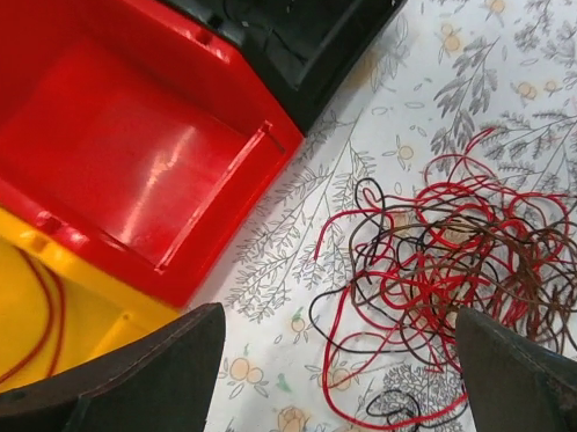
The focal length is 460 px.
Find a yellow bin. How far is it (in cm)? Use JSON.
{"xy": [56, 313], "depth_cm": 26.1}
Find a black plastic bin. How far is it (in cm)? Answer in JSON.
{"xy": [302, 33], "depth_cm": 30.4}
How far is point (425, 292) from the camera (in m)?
0.285
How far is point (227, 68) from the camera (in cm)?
21.9
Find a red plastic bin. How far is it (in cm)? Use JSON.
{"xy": [136, 139], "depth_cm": 28.4}
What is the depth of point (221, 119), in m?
0.284
